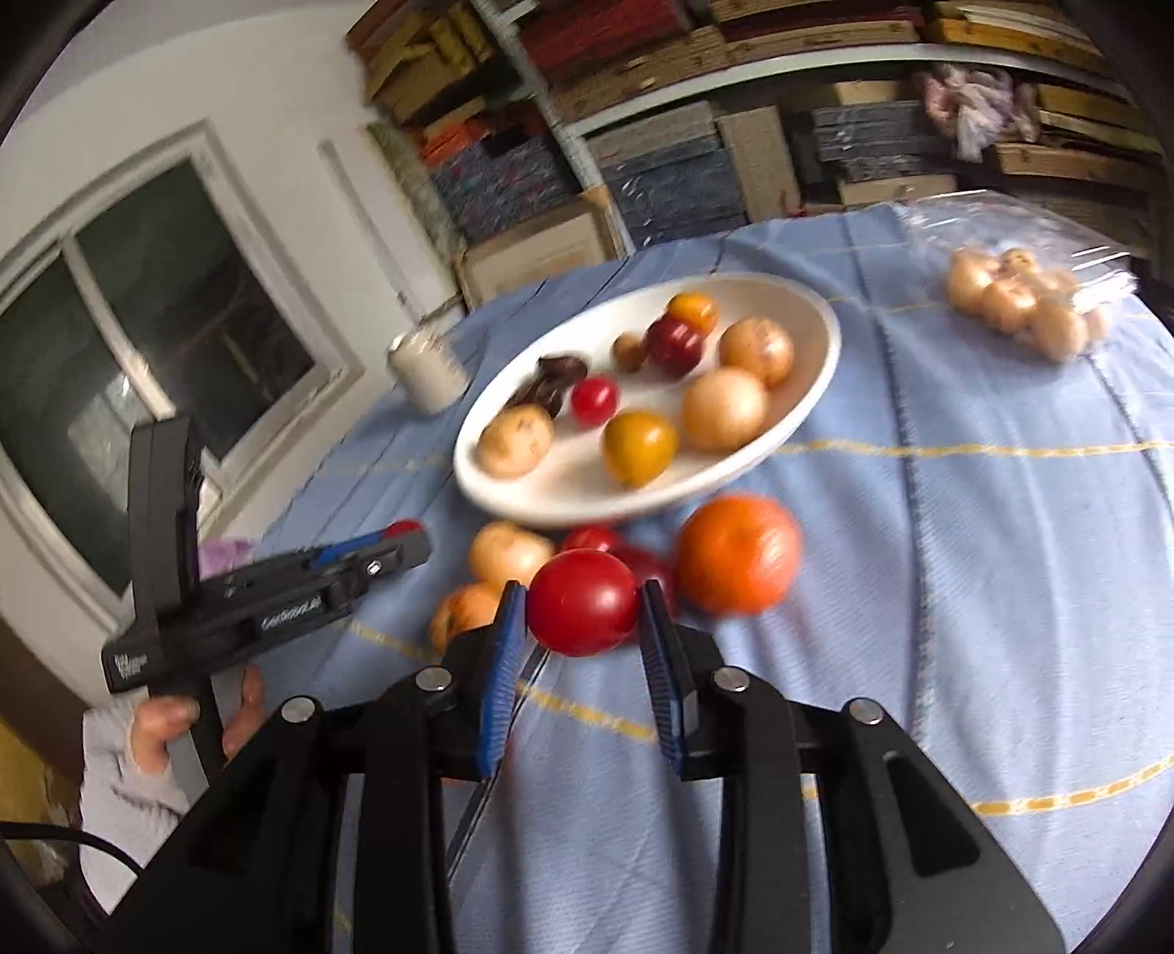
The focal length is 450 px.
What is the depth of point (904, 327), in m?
0.236
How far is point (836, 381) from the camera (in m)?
0.232
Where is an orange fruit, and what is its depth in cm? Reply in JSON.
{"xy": [739, 551], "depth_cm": 14.5}
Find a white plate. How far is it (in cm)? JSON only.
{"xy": [569, 488], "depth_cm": 25.6}
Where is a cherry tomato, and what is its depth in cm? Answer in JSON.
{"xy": [580, 601], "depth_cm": 11.6}
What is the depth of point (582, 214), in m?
1.188
